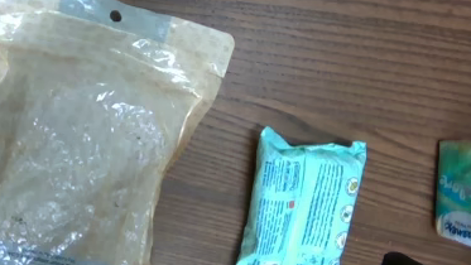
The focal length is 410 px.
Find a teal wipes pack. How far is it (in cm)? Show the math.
Location: (308, 174)
Endpoints: (249, 214), (346, 232)
Apparent size = √((346 - 249)² + (232 - 214)²) = 99 px
Real size ≈ 7.0 cm
Distance = focal length × real size / apparent size = 410 × 7.0 / 99 = 29.0 cm
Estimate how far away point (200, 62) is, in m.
0.264
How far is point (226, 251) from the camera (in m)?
0.302
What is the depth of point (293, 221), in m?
0.281
